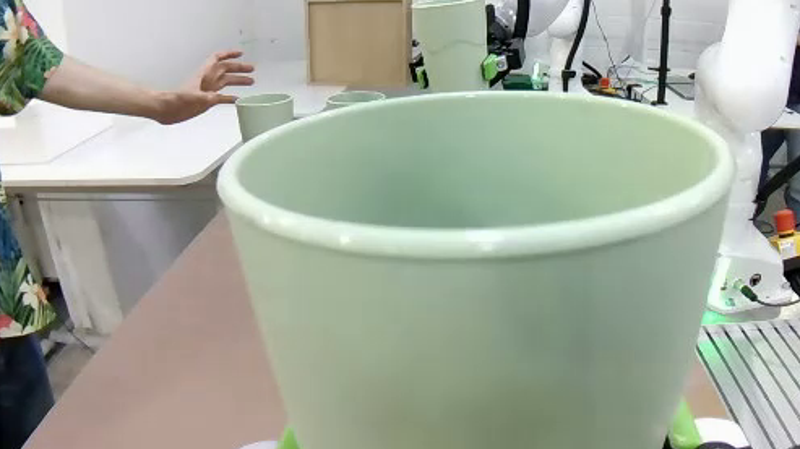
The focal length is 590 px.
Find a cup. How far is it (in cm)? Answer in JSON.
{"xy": [262, 112], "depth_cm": 82.6}
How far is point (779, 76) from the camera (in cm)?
68.2
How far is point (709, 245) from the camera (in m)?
0.074
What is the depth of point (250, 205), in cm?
7.3
